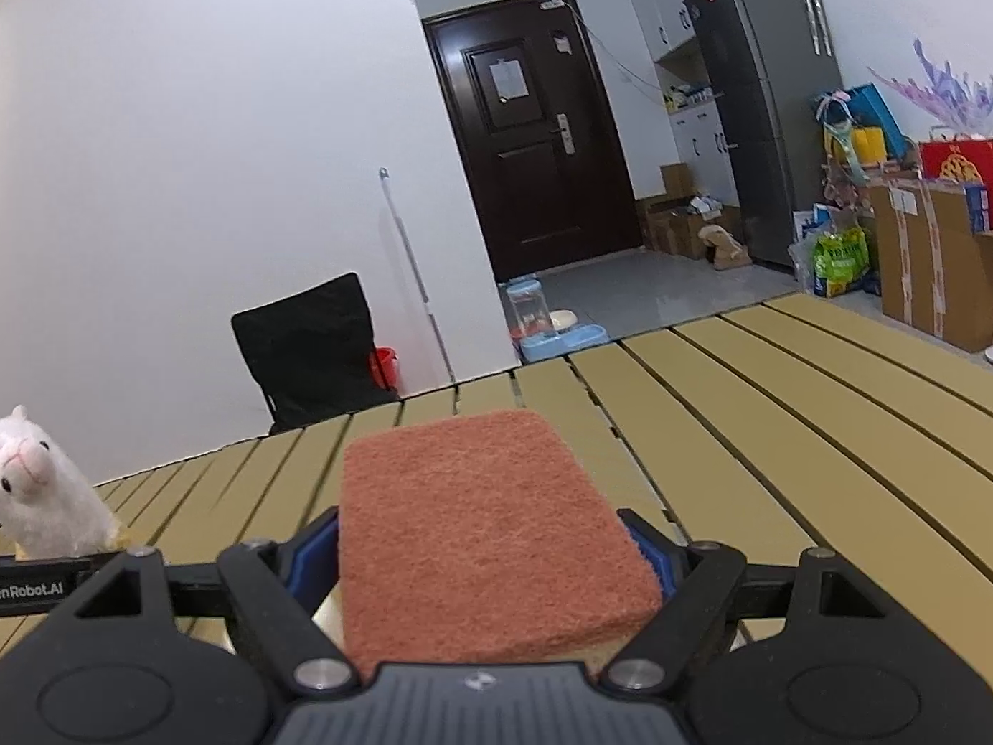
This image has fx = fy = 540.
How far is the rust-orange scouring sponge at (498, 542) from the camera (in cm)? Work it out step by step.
Actual span ~ 6.1 cm
Edge pixels: (339, 545), (632, 540)
Apparent span = sqrt((632 - 339)**2 + (545 - 540)**2) = 293 px
Depth = focal length * actual span / apparent span = 540 * 6.1 / 293 = 11.2 cm
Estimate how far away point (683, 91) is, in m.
3.22
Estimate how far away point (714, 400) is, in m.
0.36
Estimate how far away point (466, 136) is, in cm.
355.0
